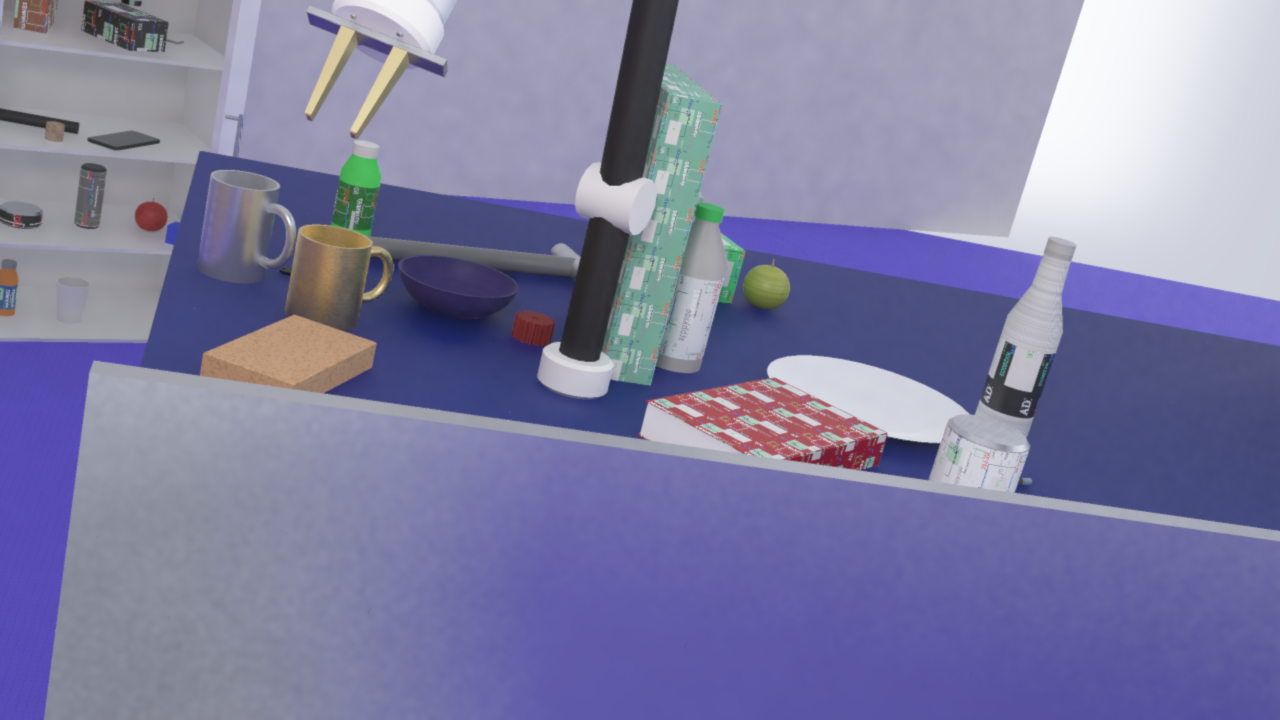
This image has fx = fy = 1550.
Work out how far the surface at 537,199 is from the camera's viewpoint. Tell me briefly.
Close to 17.9 feet.
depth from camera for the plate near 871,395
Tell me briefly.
5.7 feet from the camera.
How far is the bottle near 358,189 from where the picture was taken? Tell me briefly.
5.9 feet from the camera.
